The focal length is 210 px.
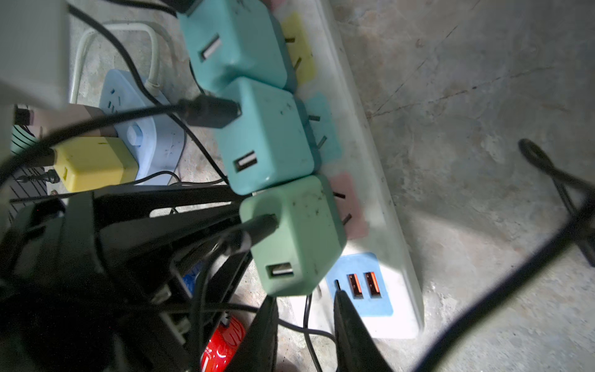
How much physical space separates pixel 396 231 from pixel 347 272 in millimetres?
35

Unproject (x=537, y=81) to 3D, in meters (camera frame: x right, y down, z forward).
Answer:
(0.109, -0.044, 0.097)

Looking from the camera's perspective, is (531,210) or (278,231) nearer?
(278,231)

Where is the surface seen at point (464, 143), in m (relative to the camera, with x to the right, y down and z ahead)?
(0.086, -0.020, 0.112)

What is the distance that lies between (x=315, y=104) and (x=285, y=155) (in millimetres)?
41

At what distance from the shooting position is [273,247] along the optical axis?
0.272 ft

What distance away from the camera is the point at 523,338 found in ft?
0.369

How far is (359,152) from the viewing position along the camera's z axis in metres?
0.107

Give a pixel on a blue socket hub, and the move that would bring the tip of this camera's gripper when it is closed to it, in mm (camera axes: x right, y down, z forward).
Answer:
(142, 135), offset (-147, -92, 95)

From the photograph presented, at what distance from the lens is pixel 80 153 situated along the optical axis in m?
0.169

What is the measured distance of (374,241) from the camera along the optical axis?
0.363 feet

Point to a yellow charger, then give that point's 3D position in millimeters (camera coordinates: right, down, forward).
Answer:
(96, 164), at (-172, -15, 173)

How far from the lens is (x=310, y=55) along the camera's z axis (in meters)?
0.110

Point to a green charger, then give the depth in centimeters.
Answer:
[296, 235], 8.1 centimeters

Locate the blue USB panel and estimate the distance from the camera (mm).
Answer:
[360,287], 118 mm

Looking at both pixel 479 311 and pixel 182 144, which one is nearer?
pixel 479 311

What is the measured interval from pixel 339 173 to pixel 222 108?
0.214ft

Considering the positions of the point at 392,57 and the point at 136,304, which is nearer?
the point at 136,304

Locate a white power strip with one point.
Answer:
[370, 193]

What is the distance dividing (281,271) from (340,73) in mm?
93

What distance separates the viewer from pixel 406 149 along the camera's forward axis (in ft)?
0.406

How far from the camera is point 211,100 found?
2.83 inches
